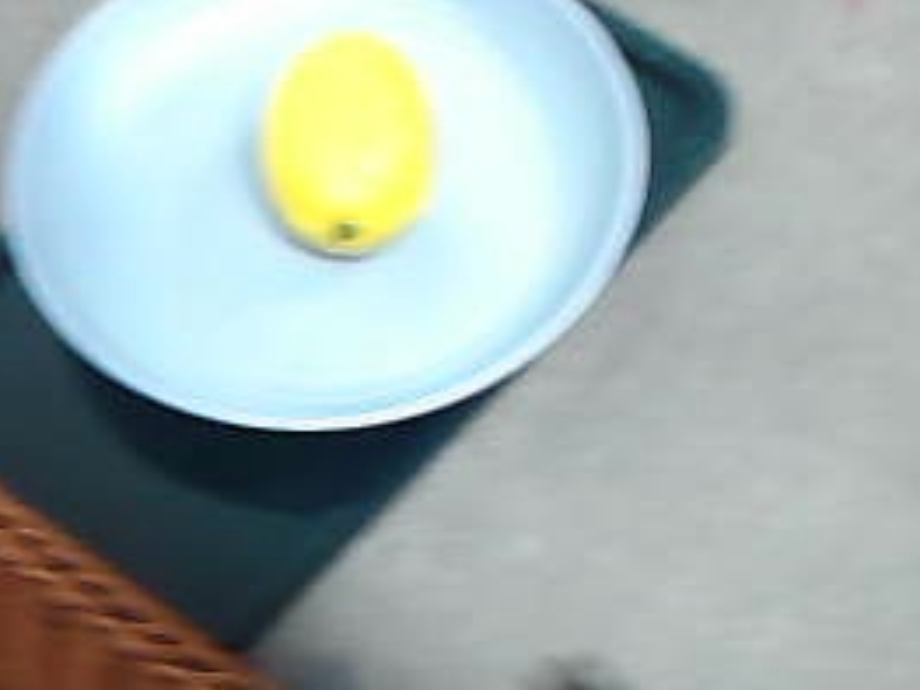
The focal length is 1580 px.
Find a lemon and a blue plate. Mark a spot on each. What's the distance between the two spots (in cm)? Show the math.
Lemon: pixel (351, 117), depth: about 48.6 cm
Blue plate: pixel (155, 257), depth: about 52.1 cm
Gap in the image plane: about 7.7 cm
Depth gap = 52.1 - 48.6 = 3.5 cm
Straight-line distance = sqrt(gap in the image plane^2 + depth gap^2) = sqrt(7.7^2 + 3.5^2) = 8.5 cm
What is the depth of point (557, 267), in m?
0.504
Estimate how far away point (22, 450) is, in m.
0.488
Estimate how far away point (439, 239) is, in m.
0.517
